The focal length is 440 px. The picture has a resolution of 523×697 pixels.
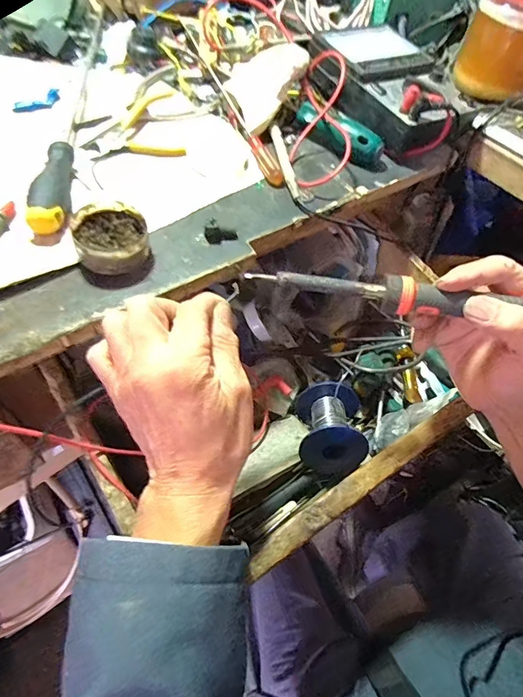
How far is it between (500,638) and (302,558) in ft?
0.726

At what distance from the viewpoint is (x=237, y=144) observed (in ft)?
1.410

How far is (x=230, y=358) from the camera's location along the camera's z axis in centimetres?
28.6

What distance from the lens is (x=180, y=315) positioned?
283mm

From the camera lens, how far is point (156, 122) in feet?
1.433

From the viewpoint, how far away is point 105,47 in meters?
0.491

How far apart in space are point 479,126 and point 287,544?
46.4 cm

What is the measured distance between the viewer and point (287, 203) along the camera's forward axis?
397 millimetres

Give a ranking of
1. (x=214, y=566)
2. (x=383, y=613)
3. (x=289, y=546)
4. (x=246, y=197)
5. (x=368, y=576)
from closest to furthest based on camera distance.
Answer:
1. (x=214, y=566)
2. (x=289, y=546)
3. (x=246, y=197)
4. (x=383, y=613)
5. (x=368, y=576)

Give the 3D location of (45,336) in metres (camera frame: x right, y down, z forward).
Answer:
(-0.147, -0.008, 0.298)

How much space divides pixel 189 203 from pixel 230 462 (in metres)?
0.234

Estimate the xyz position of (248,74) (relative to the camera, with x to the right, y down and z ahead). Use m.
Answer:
(-0.013, -0.275, 0.442)

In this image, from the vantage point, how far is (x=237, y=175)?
0.409 metres

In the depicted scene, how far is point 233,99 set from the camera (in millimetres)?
442

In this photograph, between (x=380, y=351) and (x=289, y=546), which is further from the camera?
(x=380, y=351)

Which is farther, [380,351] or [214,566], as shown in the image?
[380,351]

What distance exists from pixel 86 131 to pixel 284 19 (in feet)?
0.988

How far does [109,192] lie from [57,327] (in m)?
0.146

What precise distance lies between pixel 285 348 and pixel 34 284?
268 mm

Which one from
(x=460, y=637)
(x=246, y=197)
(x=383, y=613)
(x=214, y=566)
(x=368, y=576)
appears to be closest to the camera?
(x=214, y=566)

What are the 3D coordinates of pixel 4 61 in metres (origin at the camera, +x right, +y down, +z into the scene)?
(-0.265, -0.296, 0.458)

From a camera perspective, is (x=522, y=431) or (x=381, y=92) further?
(x=381, y=92)

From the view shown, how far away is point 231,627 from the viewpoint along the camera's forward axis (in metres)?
0.257
